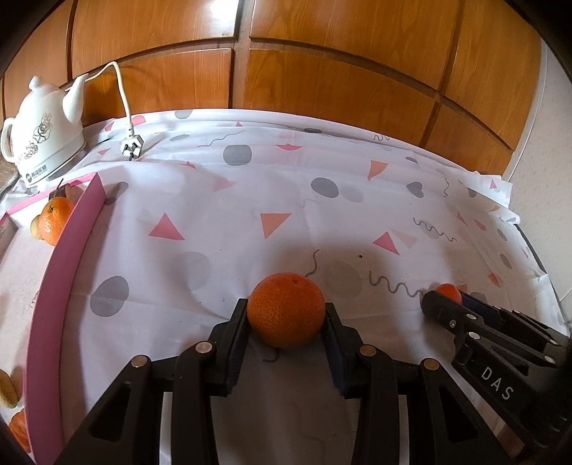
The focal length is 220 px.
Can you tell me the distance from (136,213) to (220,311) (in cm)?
11.2

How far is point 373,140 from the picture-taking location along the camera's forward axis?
0.333m

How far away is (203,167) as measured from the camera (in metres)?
0.207

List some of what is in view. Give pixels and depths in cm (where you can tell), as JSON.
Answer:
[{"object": "pink tray", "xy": [60, 286]}, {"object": "large orange", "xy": [286, 315], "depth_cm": 9.2}, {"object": "white ceramic kettle", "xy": [43, 132]}, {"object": "red fruit", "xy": [449, 293], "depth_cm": 12.6}, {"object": "loose plug", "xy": [132, 146], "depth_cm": 21.4}]

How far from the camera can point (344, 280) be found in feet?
0.476

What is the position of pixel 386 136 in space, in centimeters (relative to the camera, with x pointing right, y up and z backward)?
(18.8, 20.5, -33.1)

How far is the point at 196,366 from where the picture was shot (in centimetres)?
6.4

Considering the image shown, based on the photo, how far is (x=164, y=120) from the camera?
0.270 meters

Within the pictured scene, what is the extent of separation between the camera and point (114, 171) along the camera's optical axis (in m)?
0.170

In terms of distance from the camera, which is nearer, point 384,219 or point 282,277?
point 282,277

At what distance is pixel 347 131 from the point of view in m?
0.326

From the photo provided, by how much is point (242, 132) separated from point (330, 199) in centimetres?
17.1

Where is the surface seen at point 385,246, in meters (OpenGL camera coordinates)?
(0.088, 0.003, -0.178)

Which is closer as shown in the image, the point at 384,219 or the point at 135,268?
the point at 135,268

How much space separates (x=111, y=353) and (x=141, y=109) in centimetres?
40.5

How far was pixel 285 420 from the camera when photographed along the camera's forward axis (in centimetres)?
8.0

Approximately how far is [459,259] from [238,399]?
0.242m

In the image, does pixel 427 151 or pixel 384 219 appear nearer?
pixel 384 219
